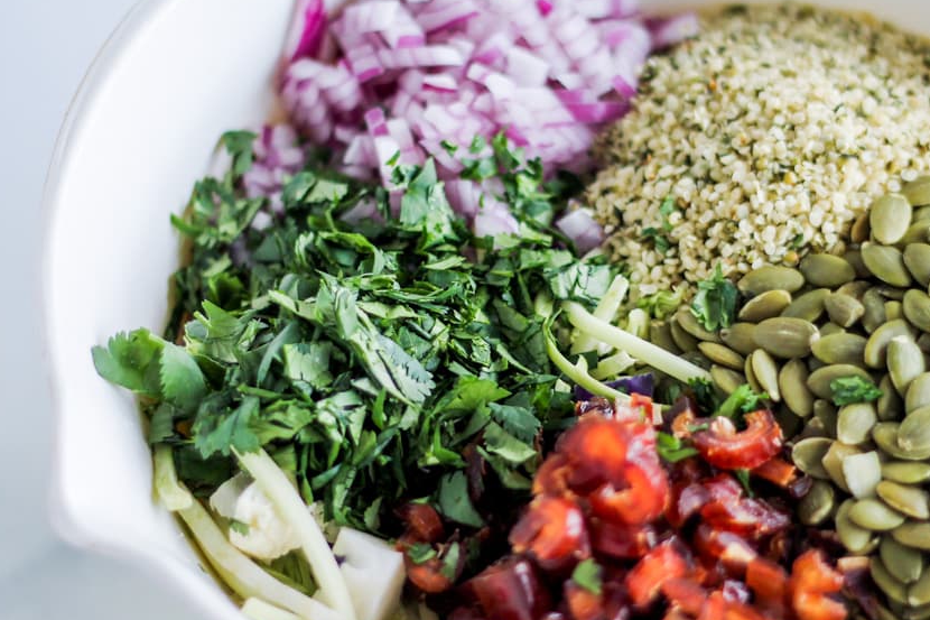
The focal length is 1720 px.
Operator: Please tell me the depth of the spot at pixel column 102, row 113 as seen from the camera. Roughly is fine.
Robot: 34 cm
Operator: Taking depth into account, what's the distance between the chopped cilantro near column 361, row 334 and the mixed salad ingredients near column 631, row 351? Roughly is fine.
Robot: 6 cm
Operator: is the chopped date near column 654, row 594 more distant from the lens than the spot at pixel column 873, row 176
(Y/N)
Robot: N
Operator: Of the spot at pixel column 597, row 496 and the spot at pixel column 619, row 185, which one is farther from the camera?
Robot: the spot at pixel column 619, row 185
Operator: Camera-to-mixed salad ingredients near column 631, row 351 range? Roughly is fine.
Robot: 35 cm
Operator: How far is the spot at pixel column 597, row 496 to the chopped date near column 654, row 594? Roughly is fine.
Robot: 2 cm
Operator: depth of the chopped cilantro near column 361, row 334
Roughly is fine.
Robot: 33 cm
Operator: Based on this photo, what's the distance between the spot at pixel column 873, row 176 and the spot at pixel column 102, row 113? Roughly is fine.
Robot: 15 cm
